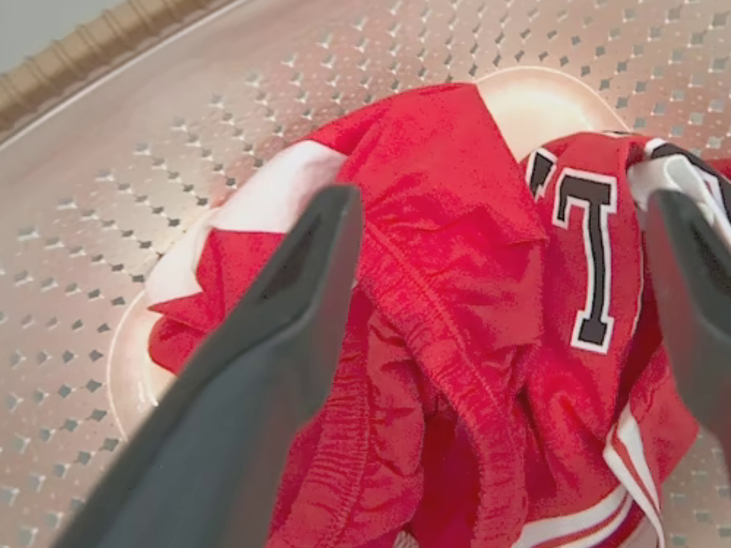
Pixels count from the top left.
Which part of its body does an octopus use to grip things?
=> An octopus grips things with the suckers on its arms.
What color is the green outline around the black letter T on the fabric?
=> The outline around the letter T is white, not green.
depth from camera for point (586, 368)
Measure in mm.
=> 220 millimetres
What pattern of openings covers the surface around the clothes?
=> Small diamond-shaped holes
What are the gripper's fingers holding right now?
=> Nothing clearly; they are open above the clothes
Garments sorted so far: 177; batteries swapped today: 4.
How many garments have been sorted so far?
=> So far, 177 garments have been sorted.
